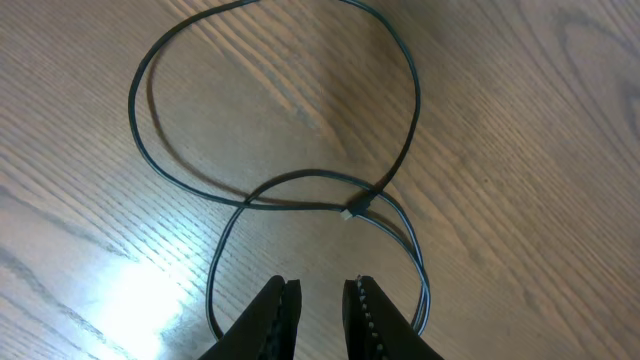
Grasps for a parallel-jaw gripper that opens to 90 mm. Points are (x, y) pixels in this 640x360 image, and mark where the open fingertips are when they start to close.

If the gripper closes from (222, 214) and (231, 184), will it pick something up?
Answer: Yes

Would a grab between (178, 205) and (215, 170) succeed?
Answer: Yes

